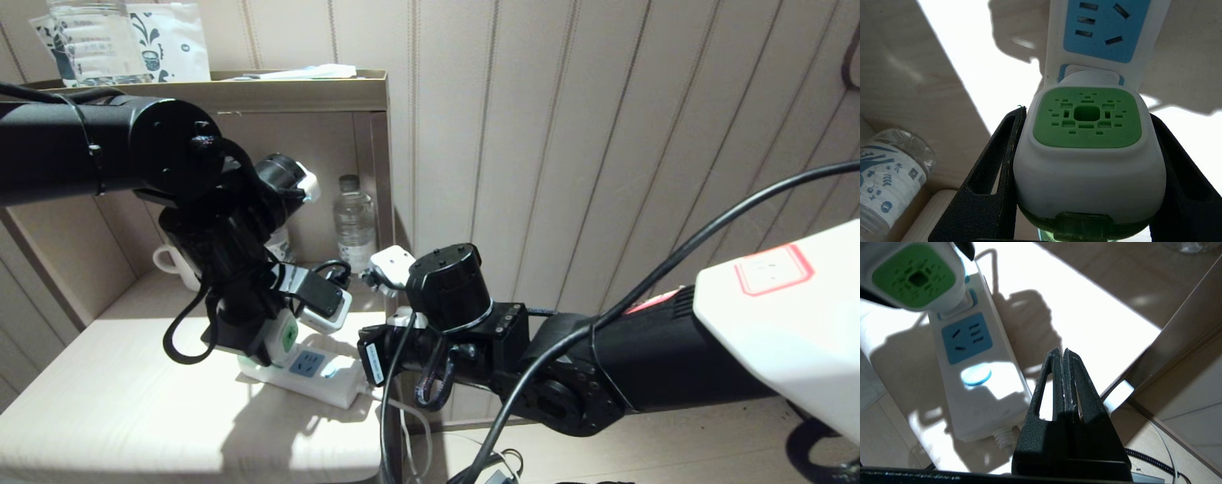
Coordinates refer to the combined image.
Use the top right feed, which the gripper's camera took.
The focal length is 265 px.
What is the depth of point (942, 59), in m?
0.193
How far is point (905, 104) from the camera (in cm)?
24.0
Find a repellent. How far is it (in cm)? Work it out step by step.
Position in the image: (1088, 146)
Opposite edges: (1022, 212), (1150, 118)
Apparent size = sqrt((1150 - 1022)**2 + (212 - 118)**2) = 159 px
Real size ~ 5.1 cm
Depth = focal length * real size / apparent size = 265 * 5.1 / 159 = 8.5 cm
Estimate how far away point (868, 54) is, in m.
0.207
